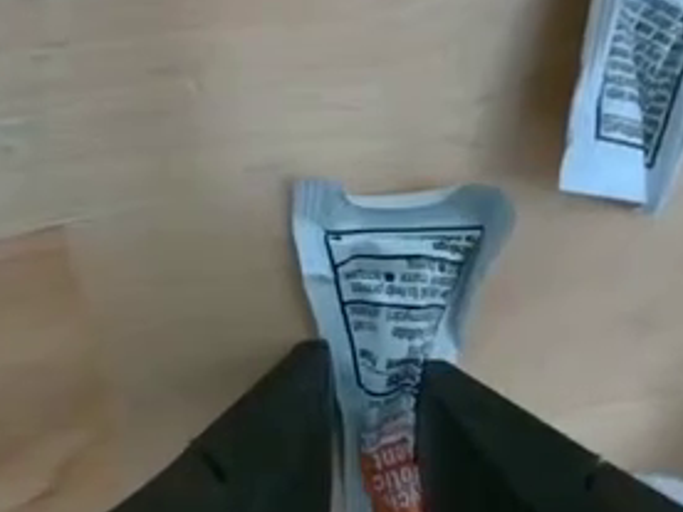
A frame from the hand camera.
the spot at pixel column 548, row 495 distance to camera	2.7in.
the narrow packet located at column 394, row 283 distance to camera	4.3in.
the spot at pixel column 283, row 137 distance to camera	4.0in.
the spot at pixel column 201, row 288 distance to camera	4.1in.
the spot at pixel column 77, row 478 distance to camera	4.1in.
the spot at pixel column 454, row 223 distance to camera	4.3in.
